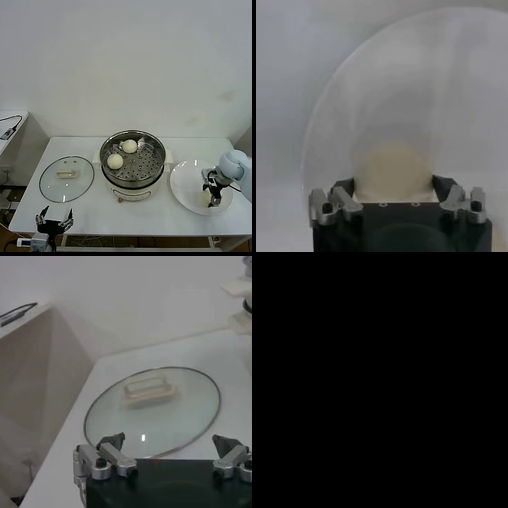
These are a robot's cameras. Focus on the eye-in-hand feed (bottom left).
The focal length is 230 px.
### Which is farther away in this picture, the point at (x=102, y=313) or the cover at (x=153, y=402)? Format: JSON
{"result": "point at (x=102, y=313)"}

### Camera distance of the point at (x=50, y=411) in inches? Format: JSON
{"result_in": 36.9}

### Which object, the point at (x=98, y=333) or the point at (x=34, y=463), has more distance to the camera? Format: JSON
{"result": "point at (x=34, y=463)"}

